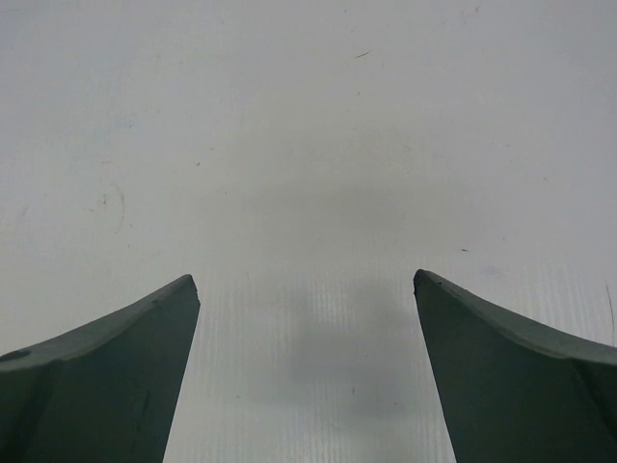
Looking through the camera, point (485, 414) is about 9 cm away.
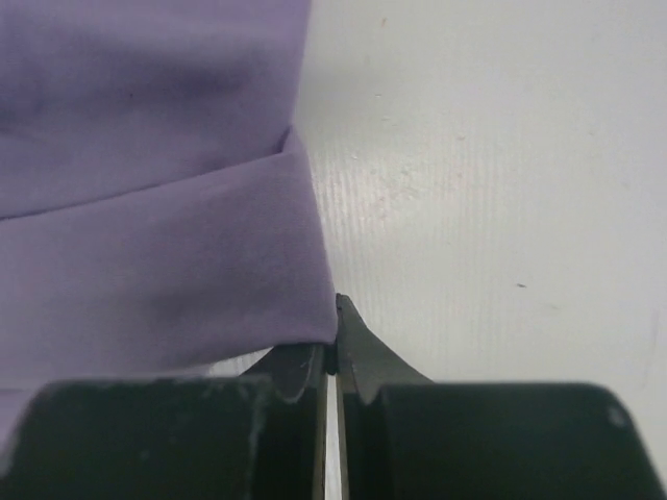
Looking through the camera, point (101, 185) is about 16 cm away.
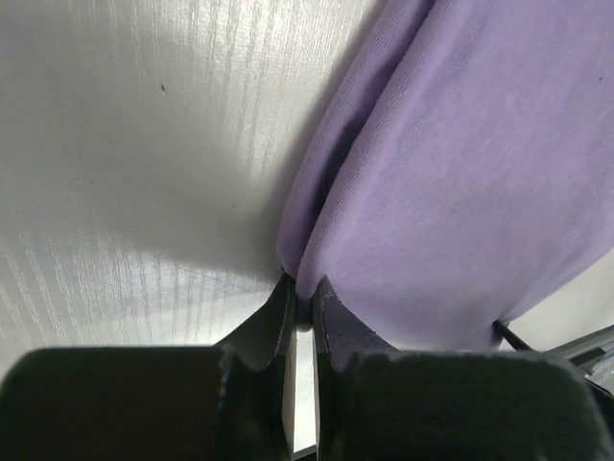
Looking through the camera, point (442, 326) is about 22 cm away.
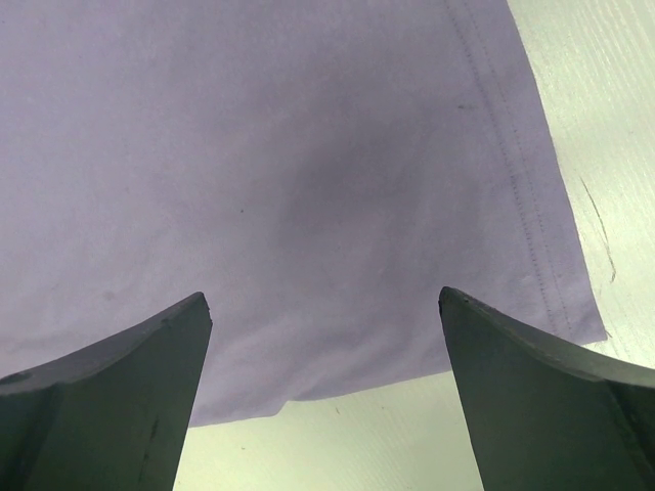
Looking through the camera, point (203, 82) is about 20 cm away.
